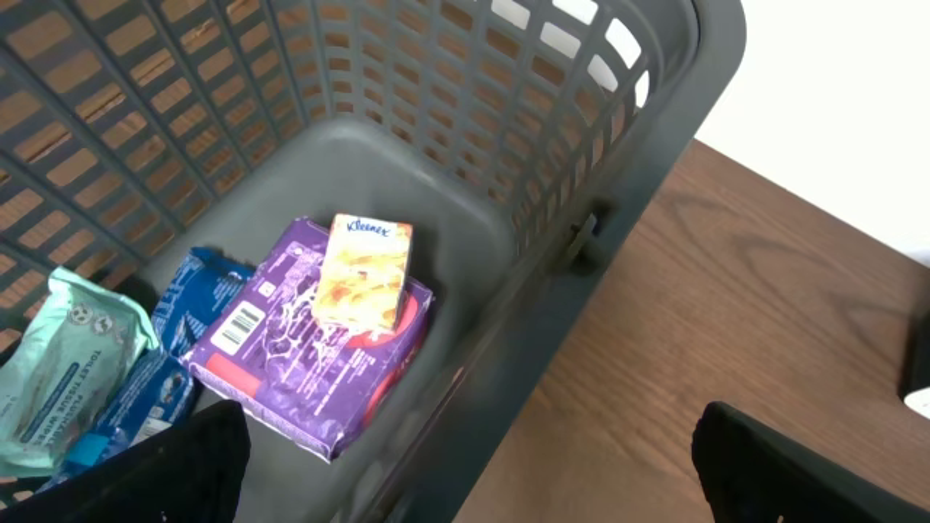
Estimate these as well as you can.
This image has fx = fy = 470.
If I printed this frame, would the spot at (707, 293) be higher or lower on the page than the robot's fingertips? Higher
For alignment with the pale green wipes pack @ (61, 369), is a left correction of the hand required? Yes
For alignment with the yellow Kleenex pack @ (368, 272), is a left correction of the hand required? Yes
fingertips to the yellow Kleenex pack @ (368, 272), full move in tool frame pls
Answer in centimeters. Left 6.5 cm, down 7.0 cm, forward 20.3 cm
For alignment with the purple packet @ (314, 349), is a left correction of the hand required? Yes
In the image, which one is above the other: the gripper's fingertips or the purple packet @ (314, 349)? The purple packet @ (314, 349)
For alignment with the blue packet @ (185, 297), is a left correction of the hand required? Yes
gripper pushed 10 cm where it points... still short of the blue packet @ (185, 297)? Yes
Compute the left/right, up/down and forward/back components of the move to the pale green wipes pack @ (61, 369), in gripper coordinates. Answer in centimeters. Left 25.5 cm, down 11.7 cm, forward 16.2 cm
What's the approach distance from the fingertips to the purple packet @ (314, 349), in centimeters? ~18.0 cm
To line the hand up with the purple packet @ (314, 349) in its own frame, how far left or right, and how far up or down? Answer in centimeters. Left 10.0 cm, down 11.4 cm
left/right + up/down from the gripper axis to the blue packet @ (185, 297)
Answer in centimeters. Left 20.4 cm, down 9.9 cm
